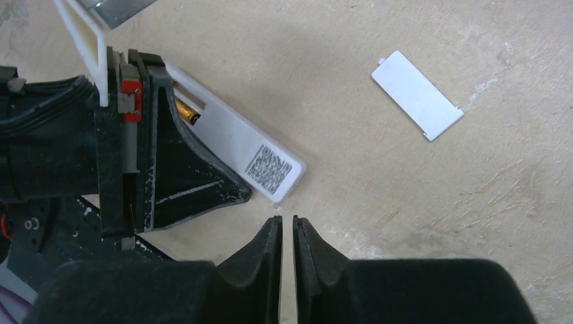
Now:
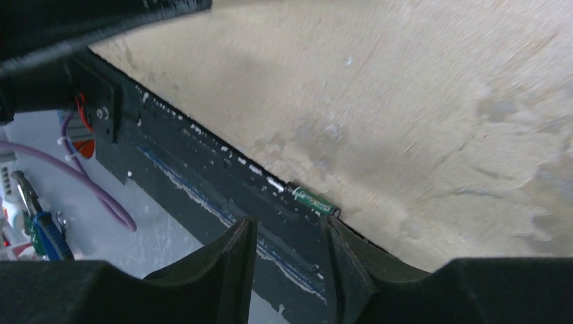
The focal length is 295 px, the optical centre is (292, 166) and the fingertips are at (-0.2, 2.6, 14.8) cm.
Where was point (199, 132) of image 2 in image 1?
[144, 248]
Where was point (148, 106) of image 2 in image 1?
[90, 220]
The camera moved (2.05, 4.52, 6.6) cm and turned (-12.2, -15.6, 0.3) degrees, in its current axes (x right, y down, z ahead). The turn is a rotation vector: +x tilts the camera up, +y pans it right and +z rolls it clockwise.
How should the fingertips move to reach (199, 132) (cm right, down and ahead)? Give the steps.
In image 1: (144, 248)
Lens distortion: small
Without the rotation = (144, 248) rotated by (12.2, 15.6, -0.3) degrees = (238, 179)
Disparity in y = 179 - 132 = 47 px
Pixels from centre = 179 - 166 = 13 px
Depth = (focal length * move down - pixels from centre * move ahead) / disparity = (295 * 4.52 - 13 * 6.6) / 47 = (1333.4 - 85.8) / 47 = 1247.6 / 47 = 26.5 cm
Right of the camera = (x - centre x) * depth / focal length = (199 - 292) * 26.5 / 295 = -8.4 cm
Down from the camera = (y - centre y) * depth / focal length = (132 - 166) * 26.5 / 295 = -3.1 cm
Offset = (right, down, depth) - fingertips = (-8.4, -3.1, 26.5) - (-0.2, 2.6, 14.8) = (-8.2, -5.7, 11.7) cm
Between the fingers? no
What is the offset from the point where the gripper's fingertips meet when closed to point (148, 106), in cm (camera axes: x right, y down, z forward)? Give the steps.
In image 1: (90, 220)
Lens distortion: small
Without the rotation = (90, 220) rotated by (12.2, 15.6, -0.3) degrees = (194, 154)
Disparity in y = 154 - 106 = 48 px
Pixels from centre = 154 - 166 = -12 px
Depth = (focal length * move down - pixels from centre * move ahead) / disparity = (295 * 4.52 - (-12) * 6.6) / 48 = (1333.4 - (-79.2)) / 48 = 1412.6 / 48 = 29.4 cm
Right of the camera = (x - centre x) * depth / focal length = (148 - 292) * 29.4 / 295 = -14.4 cm
Down from the camera = (y - centre y) * depth / focal length = (106 - 166) * 29.4 / 295 = -6.0 cm
Offset = (right, down, depth) - fingertips = (-14.4, -6.0, 29.4) - (-0.2, 2.6, 14.8) = (-14.2, -8.6, 14.6) cm
Between the fingers? no
